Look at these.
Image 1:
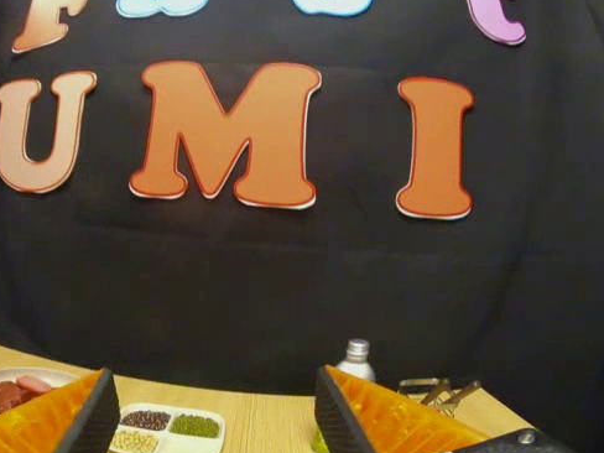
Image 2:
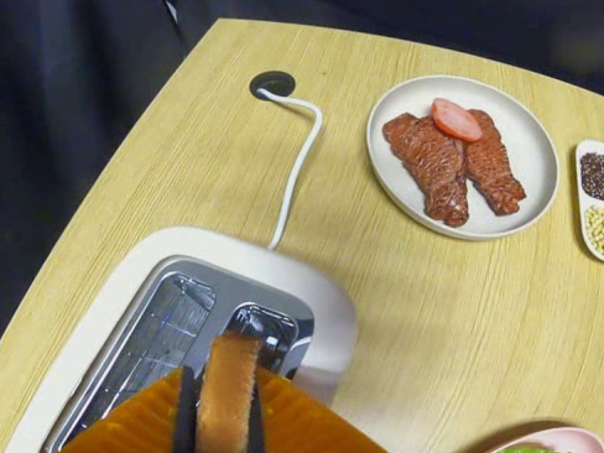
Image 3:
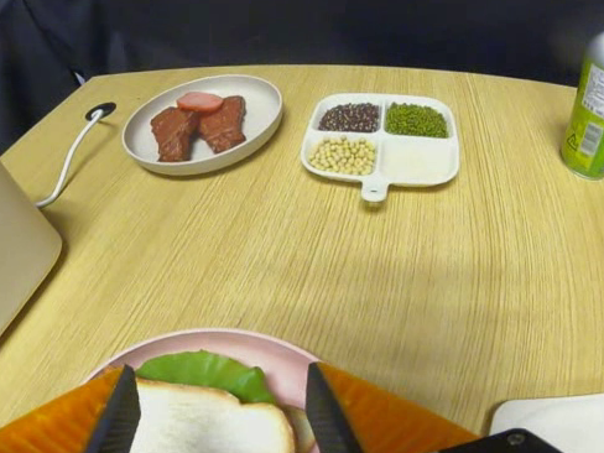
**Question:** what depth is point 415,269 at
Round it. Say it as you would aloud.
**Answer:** Twelve inches.

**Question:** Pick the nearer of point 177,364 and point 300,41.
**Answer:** Point 177,364.

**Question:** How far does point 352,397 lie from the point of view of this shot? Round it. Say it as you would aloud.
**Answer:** Five inches.

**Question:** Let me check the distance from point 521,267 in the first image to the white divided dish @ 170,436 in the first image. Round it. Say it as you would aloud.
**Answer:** Twenty-eight inches.

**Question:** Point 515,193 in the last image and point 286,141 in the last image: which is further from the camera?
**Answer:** Point 286,141 in the last image.

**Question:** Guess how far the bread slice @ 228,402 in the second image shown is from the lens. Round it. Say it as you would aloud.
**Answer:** Four inches.

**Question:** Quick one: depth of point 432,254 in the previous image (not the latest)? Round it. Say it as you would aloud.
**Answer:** Fourteen inches.

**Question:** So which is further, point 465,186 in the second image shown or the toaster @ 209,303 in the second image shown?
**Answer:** Point 465,186 in the second image shown.

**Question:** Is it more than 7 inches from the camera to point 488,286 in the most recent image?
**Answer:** Yes.

